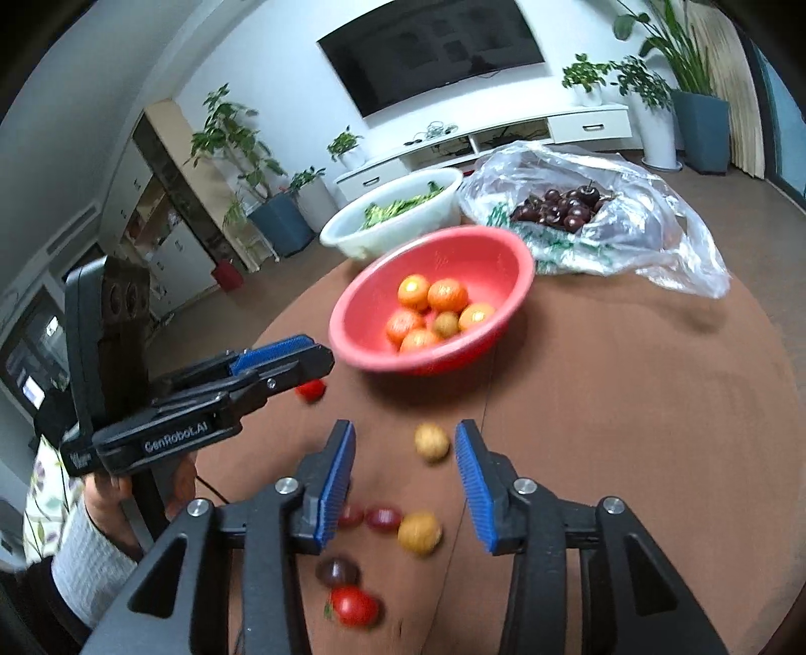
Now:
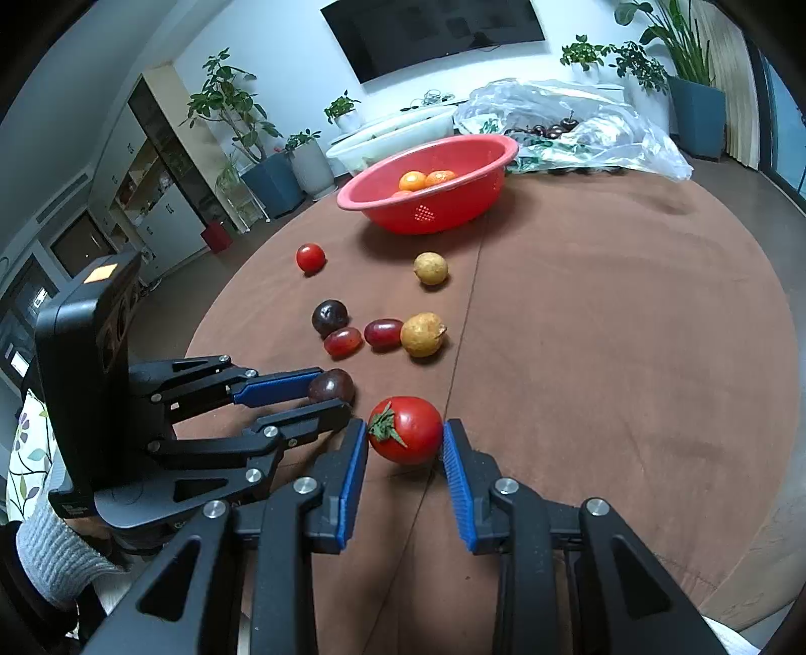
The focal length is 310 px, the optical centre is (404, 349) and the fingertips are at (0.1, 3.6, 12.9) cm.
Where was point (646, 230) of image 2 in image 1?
[671, 370]
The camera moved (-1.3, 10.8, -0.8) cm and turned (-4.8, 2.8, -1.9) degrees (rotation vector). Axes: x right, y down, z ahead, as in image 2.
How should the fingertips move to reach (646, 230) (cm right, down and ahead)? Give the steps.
In image 1: (671, 370)
Lens distortion: too large to triangulate
Depth by eye ≈ 18.7 cm
Right of the camera ≈ 20.4 cm
Down from the camera ≈ -10.1 cm
Offset = (right, down, depth) - fingertips = (20.4, -10.1, 18.7) - (0.1, 3.6, 12.9) = (20.3, -13.7, 5.8) cm
If I closed now, would that point be between the fingertips? no
